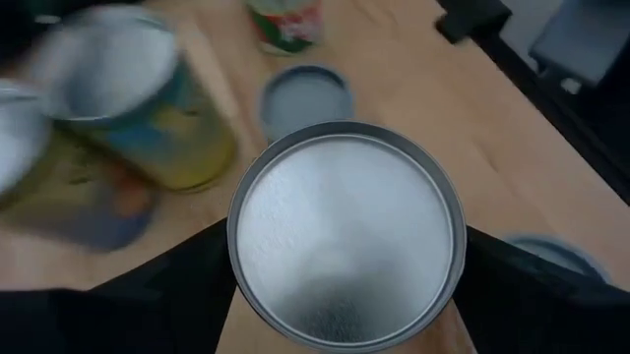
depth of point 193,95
16.4 centimetres
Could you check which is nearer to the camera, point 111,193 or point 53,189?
Point 53,189
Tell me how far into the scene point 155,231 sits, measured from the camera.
21.7 centimetres
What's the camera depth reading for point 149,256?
21.1 centimetres
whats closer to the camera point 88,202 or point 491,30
Point 88,202
